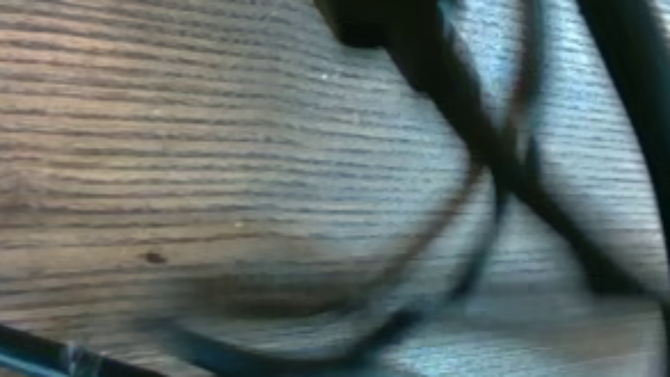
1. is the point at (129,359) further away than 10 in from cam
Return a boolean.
False
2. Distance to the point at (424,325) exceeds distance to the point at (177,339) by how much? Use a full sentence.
The distance from the camera to the point at (424,325) minus the distance to the point at (177,339) comes out to 1.2 in.
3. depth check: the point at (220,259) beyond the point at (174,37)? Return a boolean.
True
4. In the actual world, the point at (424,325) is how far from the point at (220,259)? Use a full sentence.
The estimated distance from the point at (220,259) to the point at (424,325) is 2.3 in.
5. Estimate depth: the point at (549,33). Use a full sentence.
The z-distance from the camera to the point at (549,33) is 6.4 in.
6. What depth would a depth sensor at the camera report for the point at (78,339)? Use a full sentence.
Along the camera's viewing axis, the point at (78,339) is 5.7 in out.
